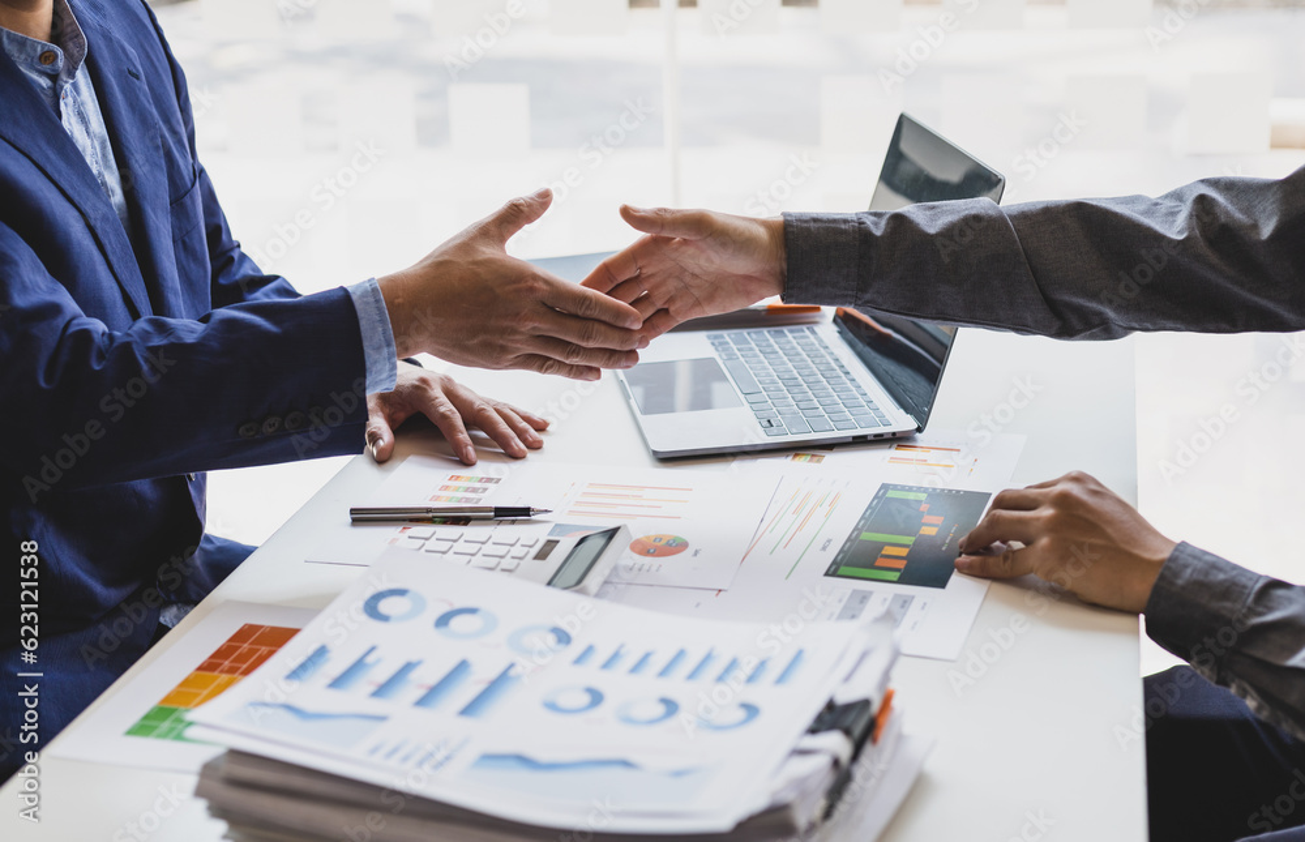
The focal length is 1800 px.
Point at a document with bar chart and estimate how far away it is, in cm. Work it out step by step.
Pixel: (535, 700)
Edges: (196, 710), (812, 716)
Size in the image = sqrt((812 - 196)**2 + (716 - 710)**2) = 616 px
Actual size ~ 32.0 cm
Distance = focal length * actual size / size in the image = 1800 * 32.0 / 616 = 93.5 cm
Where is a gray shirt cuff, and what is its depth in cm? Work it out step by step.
Pixel: (1198, 603)
Edges: (1168, 649), (1226, 559)
Size in the image = sqrt((1226 - 1168)**2 + (649 - 559)**2) = 107 px
Actual size ~ 6.4 cm
Distance = focal length * actual size / size in the image = 1800 * 6.4 / 107 = 107.7 cm
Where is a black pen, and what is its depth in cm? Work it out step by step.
Pixel: (443, 513)
Edges: (349, 513), (550, 511)
Size in the image = sqrt((550 - 349)**2 + (513 - 511)**2) = 201 px
Actual size ~ 13.5 cm
Distance = focal length * actual size / size in the image = 1800 * 13.5 / 201 = 120.9 cm
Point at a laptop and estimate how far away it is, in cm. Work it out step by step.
Pixel: (811, 357)
Edges: (657, 456), (1004, 187)
Size in the image = sqrt((1004 - 657)**2 + (456 - 187)**2) = 439 px
Actual size ~ 33.6 cm
Distance = focal length * actual size / size in the image = 1800 * 33.6 / 439 = 137.8 cm
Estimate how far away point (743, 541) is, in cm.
117.3
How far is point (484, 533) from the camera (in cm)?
118.4
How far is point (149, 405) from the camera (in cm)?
115.2
